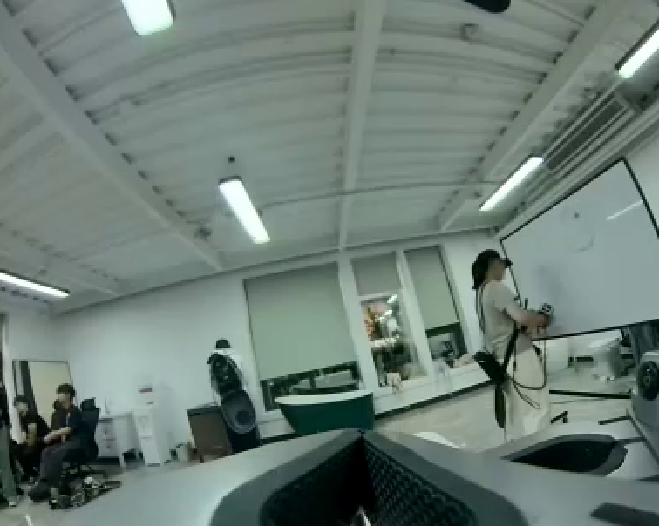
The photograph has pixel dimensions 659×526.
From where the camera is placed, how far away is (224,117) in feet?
6.20

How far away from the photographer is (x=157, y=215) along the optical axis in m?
2.43

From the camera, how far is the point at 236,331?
3.96 m

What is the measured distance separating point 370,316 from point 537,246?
2.82 metres

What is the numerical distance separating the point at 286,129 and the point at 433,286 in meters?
3.42

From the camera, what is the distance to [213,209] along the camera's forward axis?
298.2 centimetres

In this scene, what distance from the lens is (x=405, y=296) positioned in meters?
4.21

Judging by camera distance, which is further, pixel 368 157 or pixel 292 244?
pixel 292 244

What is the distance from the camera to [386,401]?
3.58 metres

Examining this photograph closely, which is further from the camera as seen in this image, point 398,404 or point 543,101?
point 398,404

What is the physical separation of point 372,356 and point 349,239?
1.89 metres

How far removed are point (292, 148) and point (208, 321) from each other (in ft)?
9.80

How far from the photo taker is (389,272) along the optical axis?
14.439 ft

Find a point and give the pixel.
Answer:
(360,446)

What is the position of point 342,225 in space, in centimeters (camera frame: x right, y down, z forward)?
(17.4, -51.5, 361.6)

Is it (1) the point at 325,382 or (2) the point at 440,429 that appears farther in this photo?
(1) the point at 325,382

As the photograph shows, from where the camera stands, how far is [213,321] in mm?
4006

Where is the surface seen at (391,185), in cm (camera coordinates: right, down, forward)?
(74.3, -96.8, 317.7)
